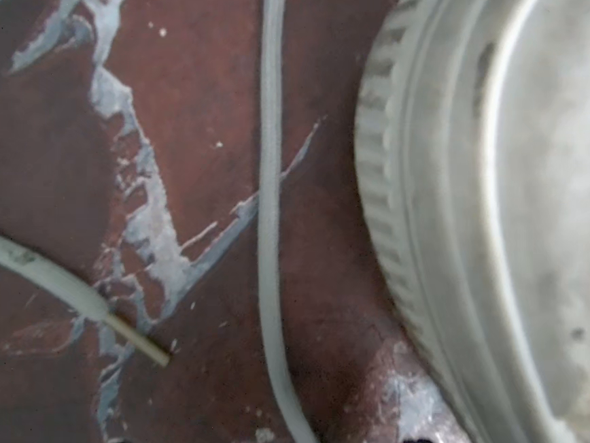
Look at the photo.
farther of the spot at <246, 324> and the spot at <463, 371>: the spot at <246, 324>
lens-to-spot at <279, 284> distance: 11 centimeters
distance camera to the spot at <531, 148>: 6 centimeters
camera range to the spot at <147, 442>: 12 centimeters
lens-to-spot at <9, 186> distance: 11 centimeters
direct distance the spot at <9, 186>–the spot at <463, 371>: 11 centimeters
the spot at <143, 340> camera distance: 11 centimeters
